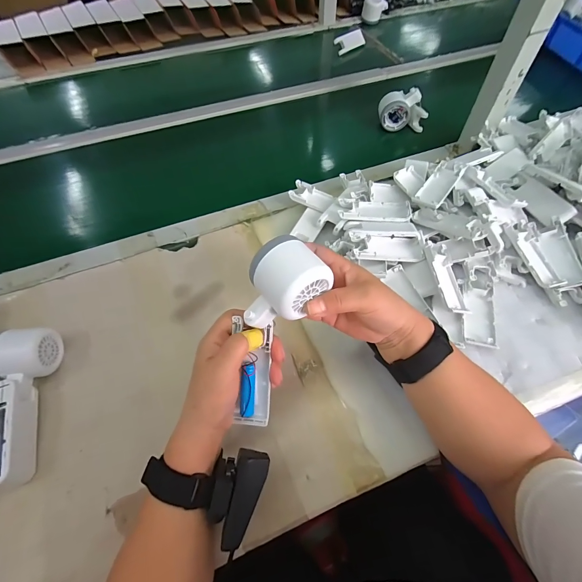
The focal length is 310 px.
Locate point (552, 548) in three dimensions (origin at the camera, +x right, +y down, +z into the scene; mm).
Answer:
(190, 187, 229)

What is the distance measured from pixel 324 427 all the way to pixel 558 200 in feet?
1.506

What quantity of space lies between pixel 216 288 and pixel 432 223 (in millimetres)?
326

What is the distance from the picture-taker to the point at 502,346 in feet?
1.262

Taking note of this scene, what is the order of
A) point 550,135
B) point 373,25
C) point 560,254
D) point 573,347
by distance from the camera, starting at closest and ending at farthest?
1. point 573,347
2. point 560,254
3. point 550,135
4. point 373,25

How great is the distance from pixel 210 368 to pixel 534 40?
24.44 inches

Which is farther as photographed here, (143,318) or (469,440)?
(143,318)

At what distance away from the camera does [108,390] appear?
379mm

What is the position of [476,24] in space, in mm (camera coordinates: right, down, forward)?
(600, -861, 1016)

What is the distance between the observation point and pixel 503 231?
1.461ft

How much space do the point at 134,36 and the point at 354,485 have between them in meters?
1.139

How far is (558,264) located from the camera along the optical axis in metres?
0.433

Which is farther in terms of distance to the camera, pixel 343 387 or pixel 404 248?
pixel 404 248

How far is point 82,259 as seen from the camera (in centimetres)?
47.9

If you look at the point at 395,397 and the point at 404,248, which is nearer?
the point at 395,397

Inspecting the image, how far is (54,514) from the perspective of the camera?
0.310 metres

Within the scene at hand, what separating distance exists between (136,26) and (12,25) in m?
0.286

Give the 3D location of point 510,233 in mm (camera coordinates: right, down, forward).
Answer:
(307, -80, 438)

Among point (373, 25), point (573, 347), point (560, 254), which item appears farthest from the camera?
point (373, 25)

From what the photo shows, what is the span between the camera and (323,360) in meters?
0.395

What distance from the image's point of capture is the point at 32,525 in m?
0.307

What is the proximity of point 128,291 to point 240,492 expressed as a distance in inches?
12.33

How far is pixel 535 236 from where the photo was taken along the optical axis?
448 mm
